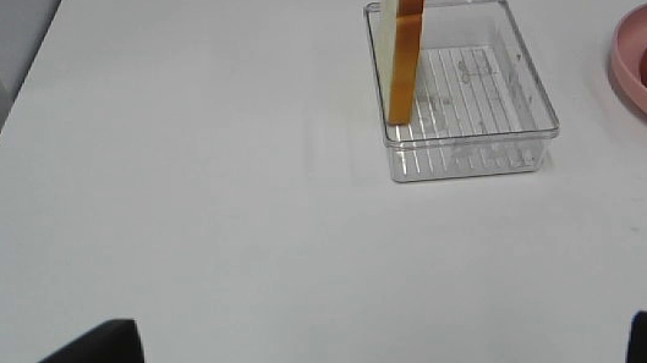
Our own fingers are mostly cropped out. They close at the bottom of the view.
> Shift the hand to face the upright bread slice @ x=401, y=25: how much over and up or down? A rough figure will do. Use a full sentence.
You point straight at the upright bread slice @ x=401, y=25 after moving 2 cm right and 3 cm up.
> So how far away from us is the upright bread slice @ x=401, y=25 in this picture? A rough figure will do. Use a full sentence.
From where the picture was taken, the upright bread slice @ x=401, y=25 is about 45 cm away.
